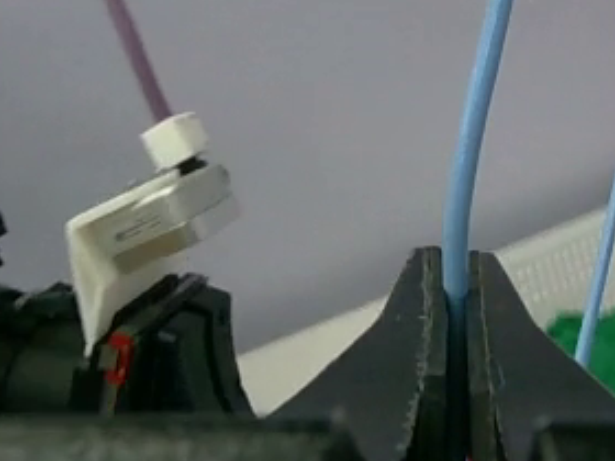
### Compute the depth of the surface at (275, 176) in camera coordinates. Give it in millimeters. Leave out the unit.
905

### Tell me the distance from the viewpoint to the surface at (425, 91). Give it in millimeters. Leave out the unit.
916

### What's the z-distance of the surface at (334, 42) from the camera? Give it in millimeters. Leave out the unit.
865

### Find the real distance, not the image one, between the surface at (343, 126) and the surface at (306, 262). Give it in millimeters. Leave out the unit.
157

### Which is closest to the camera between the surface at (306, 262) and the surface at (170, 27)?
surface at (170, 27)

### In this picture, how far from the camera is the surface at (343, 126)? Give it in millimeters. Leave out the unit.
905

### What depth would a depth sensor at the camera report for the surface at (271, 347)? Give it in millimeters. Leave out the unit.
942

